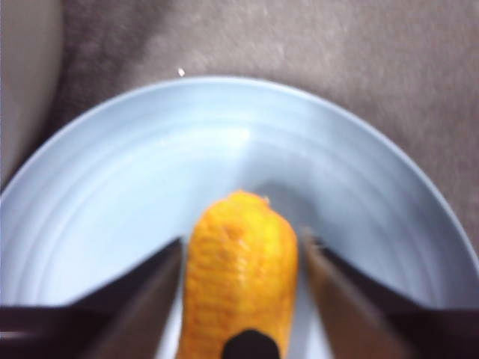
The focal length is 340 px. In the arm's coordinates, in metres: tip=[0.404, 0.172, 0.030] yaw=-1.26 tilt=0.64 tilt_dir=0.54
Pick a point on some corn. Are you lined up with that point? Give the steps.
Corn: pixel (239, 277)
Where the gripper would land, going straight down: (245, 243)
Offset right in the picture: about 0.004 m
Offset up in the picture: about -0.012 m
Picture right, in the arm's axes = (cos(yaw), sin(yaw)) = (cos(-1.26), sin(-1.26)) = (0.306, -0.952)
Picture up, in the arm's axes = (-sin(yaw), cos(yaw)) = (0.952, 0.306)
Move = offset right * picture right + offset up * picture up = 0.004 * (0.306, -0.952) + (-0.012) * (0.952, 0.306) = (-0.010, -0.007) m
New position = tip + move = (0.404, 0.172) + (-0.010, -0.007) = (0.394, 0.165) m
Distance to move = sqrt((-0.010)^2 + (-0.007)^2) = 0.012 m
Lined up (within 0.02 m)? 0.012 < 0.02, so yes
